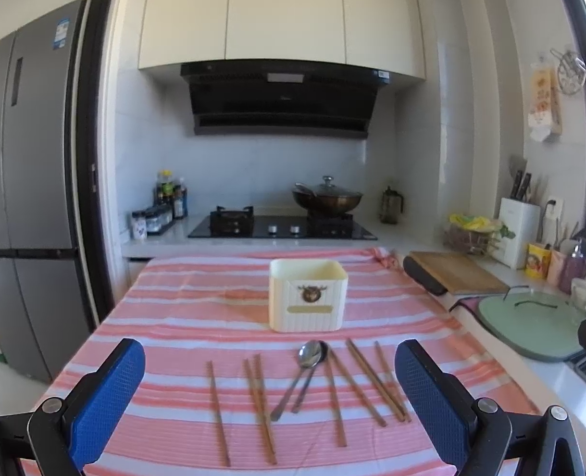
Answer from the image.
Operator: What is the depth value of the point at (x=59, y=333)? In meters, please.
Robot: Looking through the camera, the point at (x=59, y=333) is about 0.986 meters away.
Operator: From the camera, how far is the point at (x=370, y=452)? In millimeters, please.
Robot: In camera coordinates, the point at (x=370, y=452) has a depth of 316 millimeters.
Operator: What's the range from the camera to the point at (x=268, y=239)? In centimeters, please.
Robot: The point at (x=268, y=239) lies at roughly 111.2 centimeters from the camera.
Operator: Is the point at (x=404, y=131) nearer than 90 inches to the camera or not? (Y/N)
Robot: Y.
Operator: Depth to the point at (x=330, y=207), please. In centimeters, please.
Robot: Relative to the camera, the point at (x=330, y=207) sits at a depth of 123.3 centimeters.
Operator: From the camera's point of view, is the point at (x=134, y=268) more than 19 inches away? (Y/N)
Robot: Y.
